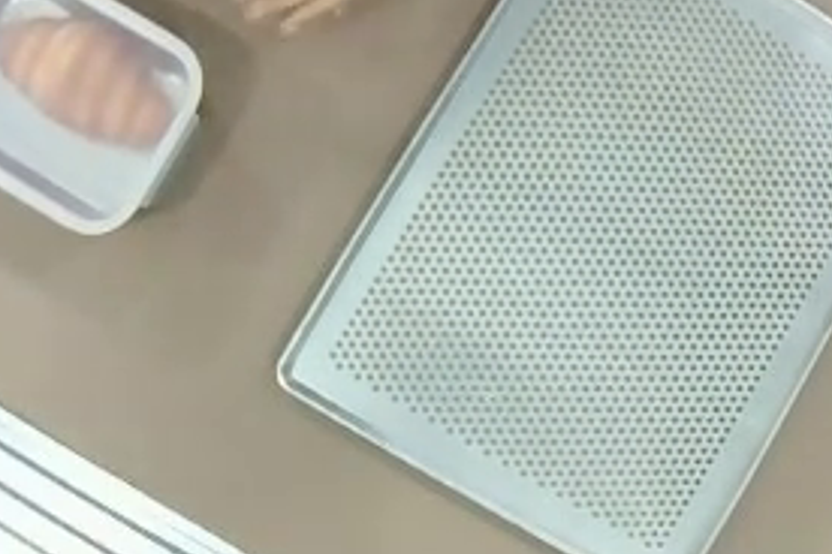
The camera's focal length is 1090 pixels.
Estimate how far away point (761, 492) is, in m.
0.730
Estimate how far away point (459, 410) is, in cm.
70.9
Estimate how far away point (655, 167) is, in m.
0.723
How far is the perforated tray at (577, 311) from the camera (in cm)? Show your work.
Physical size ≈ 30.5 cm
Opposite edges: (427, 123), (816, 353)
Size in pixels = √((816 - 427)² + (353 - 123)²) = 452 px
Distance from the camera = focal length × physical size / size in pixels = 1090 × 30.5 / 452 = 73.6 cm
